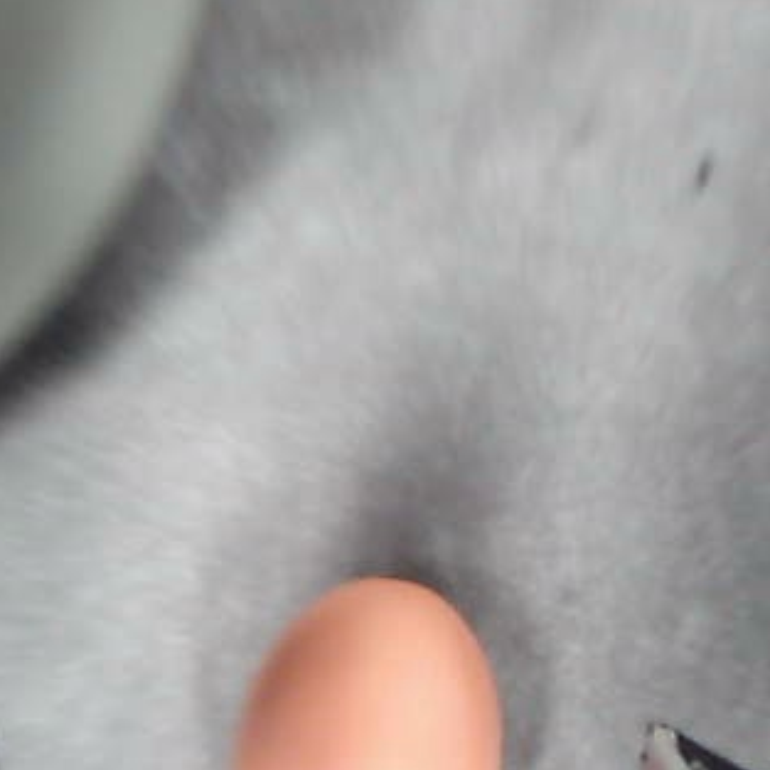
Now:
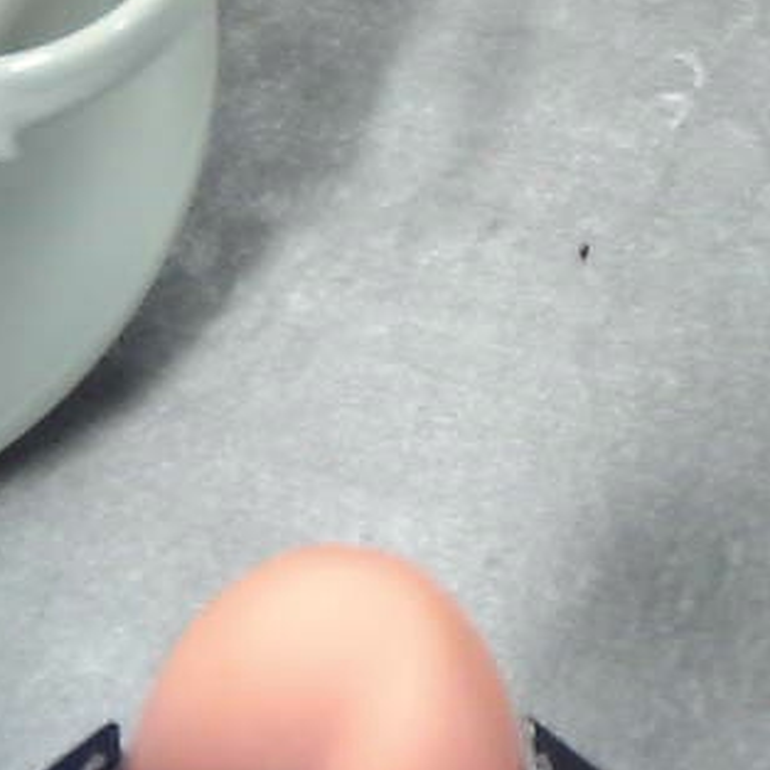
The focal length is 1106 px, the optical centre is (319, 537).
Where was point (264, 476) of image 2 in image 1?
[267, 467]
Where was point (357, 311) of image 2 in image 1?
[395, 245]
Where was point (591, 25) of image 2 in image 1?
out of view
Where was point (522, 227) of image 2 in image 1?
[621, 135]
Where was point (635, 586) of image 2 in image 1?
[760, 636]
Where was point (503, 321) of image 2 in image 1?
[590, 266]
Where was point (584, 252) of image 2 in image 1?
[704, 173]
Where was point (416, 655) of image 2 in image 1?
moved
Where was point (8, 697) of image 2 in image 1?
out of view
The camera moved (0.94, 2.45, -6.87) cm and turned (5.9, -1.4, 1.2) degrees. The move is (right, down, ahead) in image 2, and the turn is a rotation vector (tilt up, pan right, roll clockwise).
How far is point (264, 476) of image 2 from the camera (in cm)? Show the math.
Same point in image 1: (267, 467)
Lens distortion: small
Corrected for the turn = (267, 467) rotated by (-5.9, 1.4, -1.2) degrees = (294, 582)
Shift in y = 582 − 476 = 106 px
Pixels from centre = 582 − 537 = 45 px
Depth = (focal length × move down − pixels from centre × move ahead) / shift = (1106 × 2.45 − 45 × (-6.87)) / 106 = (2709.7 − (-309.15)) / 106 = 3018.85 / 106 = 28.5 cm
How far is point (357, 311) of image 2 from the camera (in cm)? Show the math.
Same point in image 1: (395, 245)
Lens distortion: small
Corrected for the turn = (395, 245) rotated by (-5.9, 1.4, -1.2) degrees = (415, 362)
Shift in x = 415 − 357 = 58 px
Pixels from centre = 415 − 319 = 96 px
Depth = (focal length × move right − pixels from centre × move ahead) / shift = (1106 × 0.94 − 96 × (-6.87)) / 58 = (1039.64 − (-659.52)) / 58 = 1699.16 / 58 = 29.3 cm
